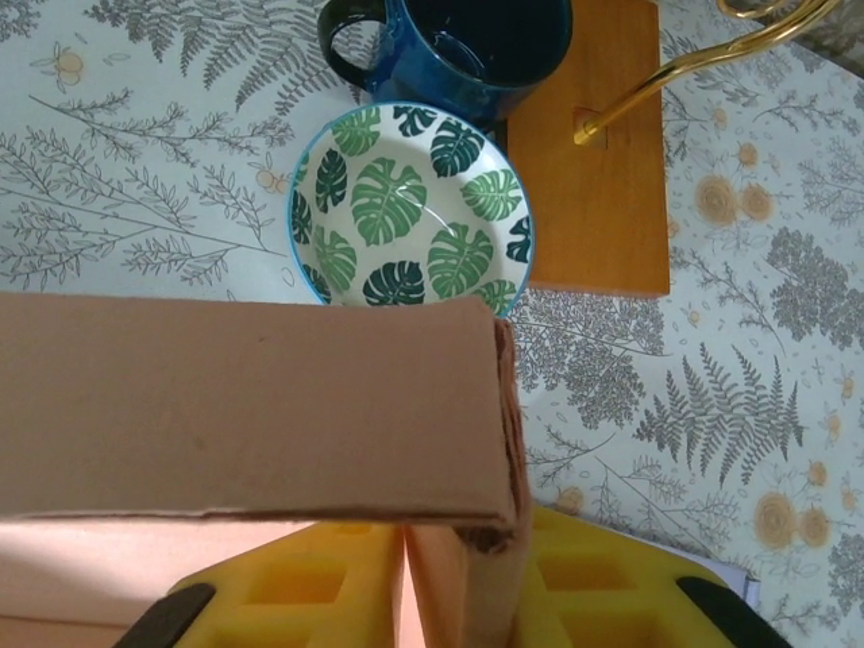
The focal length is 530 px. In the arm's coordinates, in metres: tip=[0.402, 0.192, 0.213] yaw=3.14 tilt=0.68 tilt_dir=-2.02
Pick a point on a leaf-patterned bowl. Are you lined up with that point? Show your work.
Leaf-patterned bowl: at (409, 212)
Where the gripper would land if lowered straight down: (316, 451)
Error right in the image ≈ 0.048 m
Error up in the image ≈ 0.131 m
Image right, in the arm's axes = (cos(yaw), sin(yaw)) = (cos(3.14), sin(3.14)) = (-1.000, 0.002)
Image up, in the arm's axes = (-sin(yaw), cos(yaw)) = (-0.002, -1.000)
Move = error right × image right + error up × image up = 0.048 × (-1.000, 0.002) + 0.131 × (-0.002, -1.000) = (-0.048, -0.131) m
New position = tip + move = (0.402, 0.192) + (-0.048, -0.131) = (0.354, 0.061) m
Distance to move = √((-0.048)² + (-0.131)²) = 0.140 m
Lined up (within 0.02 m)? 0.140 ≥ 0.02, so no
